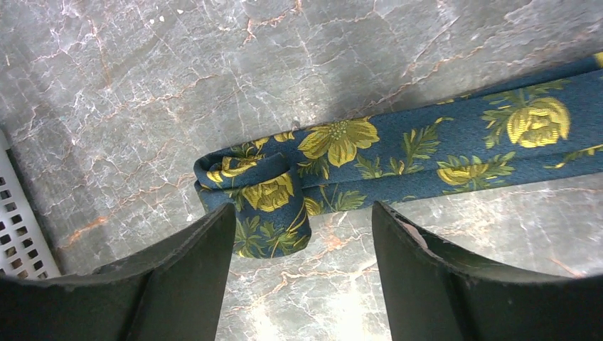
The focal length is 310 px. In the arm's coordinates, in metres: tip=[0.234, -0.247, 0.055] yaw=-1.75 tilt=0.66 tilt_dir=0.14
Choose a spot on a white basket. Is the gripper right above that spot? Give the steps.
White basket: at (28, 263)
Going straight down, the gripper lands at: (304, 207)
Offset right in the image: about -0.230 m
Offset up in the image: about -0.073 m
Image right, in the arm's axes = (cos(yaw), sin(yaw)) = (cos(-1.75), sin(-1.75)) = (-0.178, -0.984)
Image up, in the arm's axes = (-sin(yaw), cos(yaw)) = (0.984, -0.178)
Move = offset right * image right + offset up * image up = -0.230 * (-0.178, -0.984) + (-0.073) * (0.984, -0.178) = (-0.031, 0.239) m
New position = tip + move = (0.234, -0.247) + (-0.031, 0.239) = (0.203, -0.008) m
Distance to move = sqrt((-0.031)^2 + 0.239^2) = 0.241 m
Lined up (within 0.02 m)? 0.241 >= 0.02, so no
